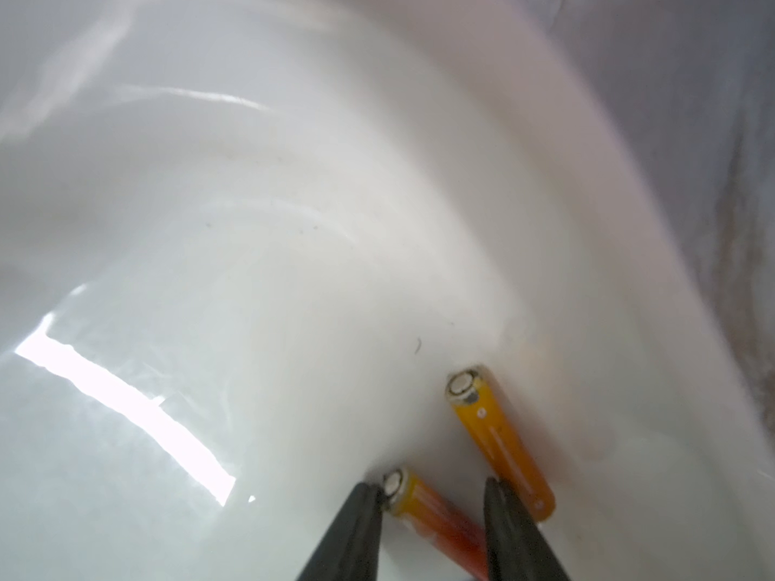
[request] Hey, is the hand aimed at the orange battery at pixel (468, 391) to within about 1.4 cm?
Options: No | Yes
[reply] No
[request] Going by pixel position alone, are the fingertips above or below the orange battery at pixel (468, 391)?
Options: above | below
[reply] below
